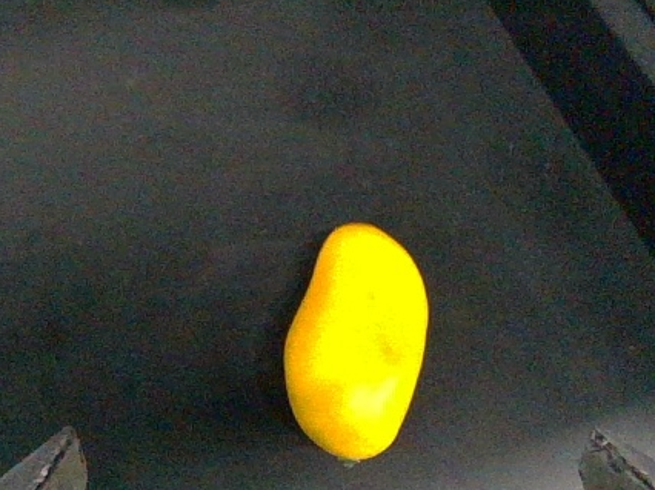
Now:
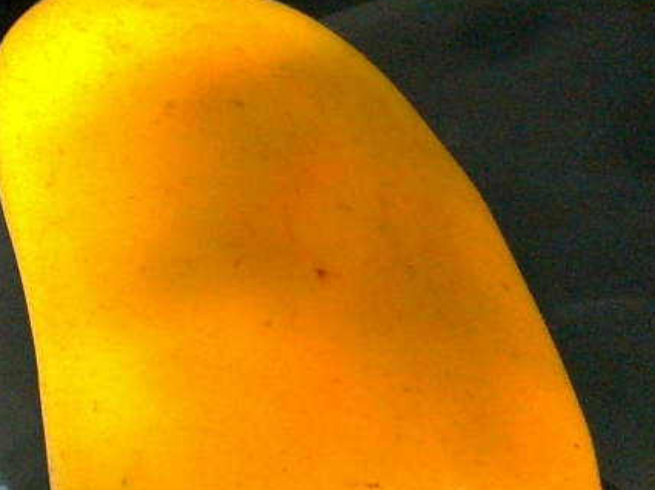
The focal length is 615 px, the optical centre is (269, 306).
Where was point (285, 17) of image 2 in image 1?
moved
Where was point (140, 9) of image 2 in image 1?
moved
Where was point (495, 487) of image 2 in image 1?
moved
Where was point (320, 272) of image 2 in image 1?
moved
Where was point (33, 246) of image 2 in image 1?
moved
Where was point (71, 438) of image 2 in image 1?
moved
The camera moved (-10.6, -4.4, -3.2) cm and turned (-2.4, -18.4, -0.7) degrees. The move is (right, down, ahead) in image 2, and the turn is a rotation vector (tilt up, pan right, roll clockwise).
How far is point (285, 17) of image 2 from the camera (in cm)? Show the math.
Match in image 1: it moved, so can't triangulate
Depth ≈ 7.7 cm
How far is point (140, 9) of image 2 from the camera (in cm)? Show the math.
Match in image 1: it moved, so can't triangulate
Depth ≈ 7.2 cm
